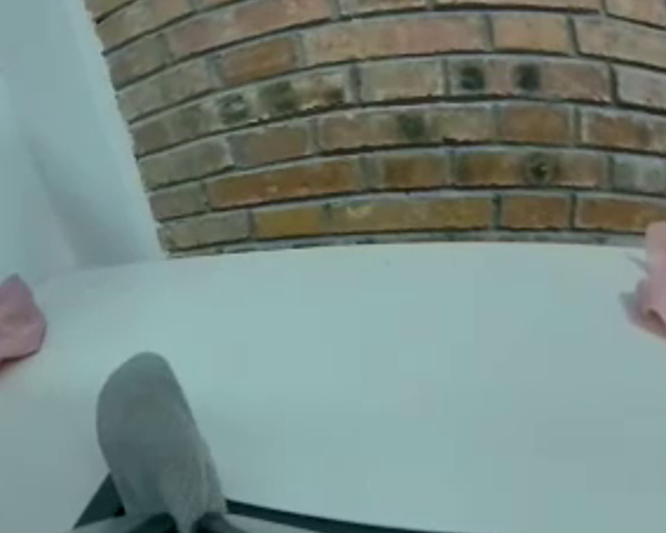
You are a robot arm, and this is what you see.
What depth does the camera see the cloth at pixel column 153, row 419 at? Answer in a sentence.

The camera depth at the cloth at pixel column 153, row 419 is 11.8 cm.

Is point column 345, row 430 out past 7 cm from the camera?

yes

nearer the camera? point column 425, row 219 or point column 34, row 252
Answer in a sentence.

Looking at point column 425, row 219 and point column 34, row 252, what sits nearer the lens is point column 34, row 252.

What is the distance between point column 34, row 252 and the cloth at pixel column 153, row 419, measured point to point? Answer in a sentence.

Taking depth into account, point column 34, row 252 and the cloth at pixel column 153, row 419 are 43.4 cm apart.

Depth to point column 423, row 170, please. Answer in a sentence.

The distance from the camera to point column 423, row 170 comes out to 53.4 cm.

